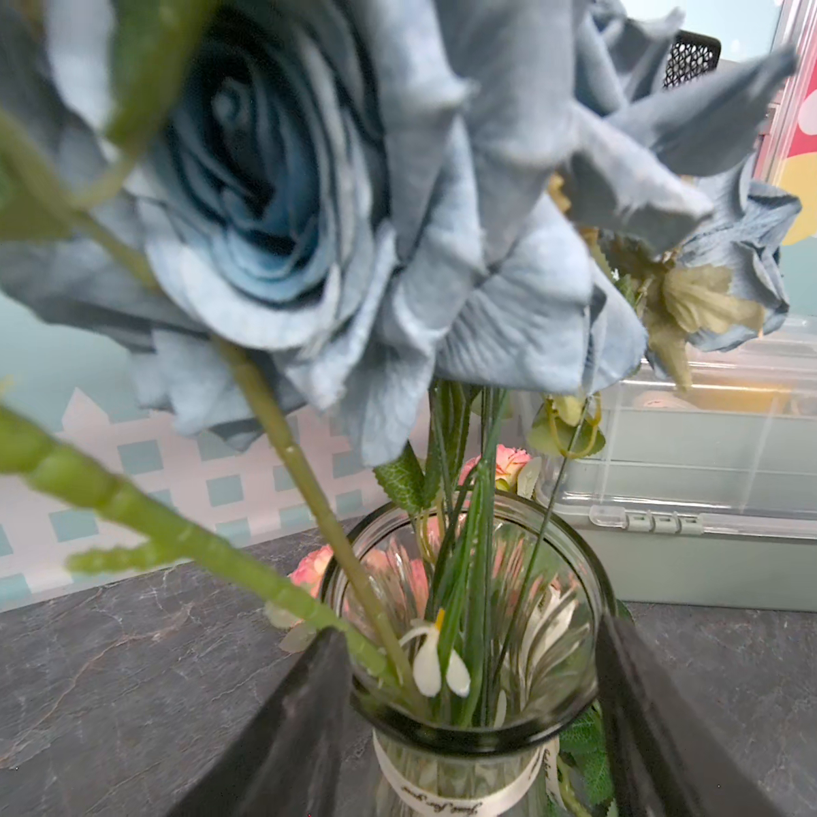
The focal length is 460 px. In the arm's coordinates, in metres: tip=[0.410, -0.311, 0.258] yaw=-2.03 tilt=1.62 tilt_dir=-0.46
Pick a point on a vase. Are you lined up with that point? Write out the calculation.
Vase: at (425, 784)
Spot straight below the gripper: (470, 654)
Offset right in the image ≈ -0.012 m
Offset up in the image ≈ 0.023 m, after correcting for the viewing angle (in raw pixels, the point is below the landing spot)
Image right, in the arm's axes = (cos(yaw), sin(yaw)) = (cos(-2.03), sin(-2.03)) = (-0.443, -0.896)
Image up, in the arm's axes = (-sin(yaw), cos(yaw)) = (0.896, -0.443)
Move = offset right × image right + offset up × image up = -0.012 × (-0.443, -0.896) + 0.023 × (0.896, -0.443) = (0.026, 0.001) m
Goal = tip + move = (0.410, -0.311) + (0.026, 0.001) = (0.436, -0.310) m
Distance to move = √(0.026² + 0.001²) = 0.026 m
Lined up (within 0.02 m)? 0.026 ≥ 0.02, so no
